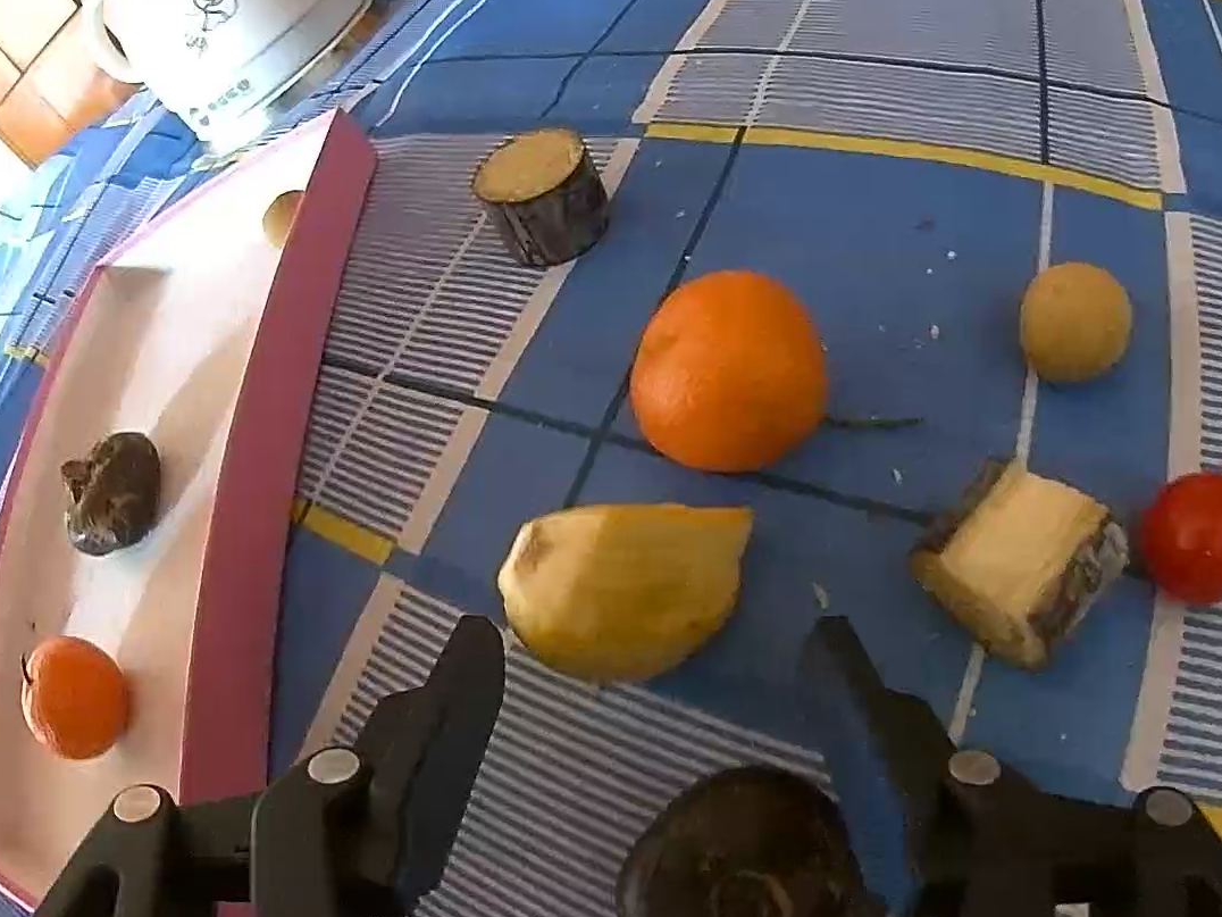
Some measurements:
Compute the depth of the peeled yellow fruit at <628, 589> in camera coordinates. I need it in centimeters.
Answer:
10.4cm from the camera.
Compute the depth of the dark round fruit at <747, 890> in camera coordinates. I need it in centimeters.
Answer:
9.2cm from the camera.
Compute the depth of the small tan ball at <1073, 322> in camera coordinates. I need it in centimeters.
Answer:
12.6cm from the camera.
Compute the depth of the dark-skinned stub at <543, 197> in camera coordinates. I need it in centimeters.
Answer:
17.9cm from the camera.
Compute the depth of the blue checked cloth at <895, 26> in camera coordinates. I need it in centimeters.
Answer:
20.9cm from the camera.
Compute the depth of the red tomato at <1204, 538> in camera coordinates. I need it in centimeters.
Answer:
9.6cm from the camera.
